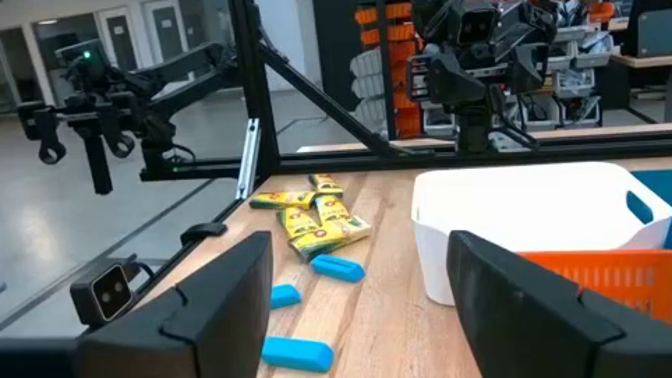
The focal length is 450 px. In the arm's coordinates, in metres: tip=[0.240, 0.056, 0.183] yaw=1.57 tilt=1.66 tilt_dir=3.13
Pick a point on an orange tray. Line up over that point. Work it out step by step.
Orange tray: at (651, 279)
Where the gripper would land: below the picture
Error right in the picture ≈ 0.216 m
Error up in the picture ≈ 0.194 m
Picture right, in the arm's axes = (cos(yaw), sin(yaw)) = (cos(1.57), sin(1.57)) = (0.001, 1.000)
Picture up, in the arm's axes = (-sin(yaw), cos(yaw)) = (-1.000, 0.001)
Move = error right × picture right + error up × picture up = 0.216 × (0.001, 1.000) + 0.194 × (-1.000, 0.001) = (-0.194, 0.216) m
Goal = tip + move = (0.240, 0.056) + (-0.194, 0.216) = (0.046, 0.272) m
Distance to move = √((-0.194)² + 0.216²) = 0.290 m
Lined up already (within 0.02 m)? 0.290 ≥ 0.02, so no
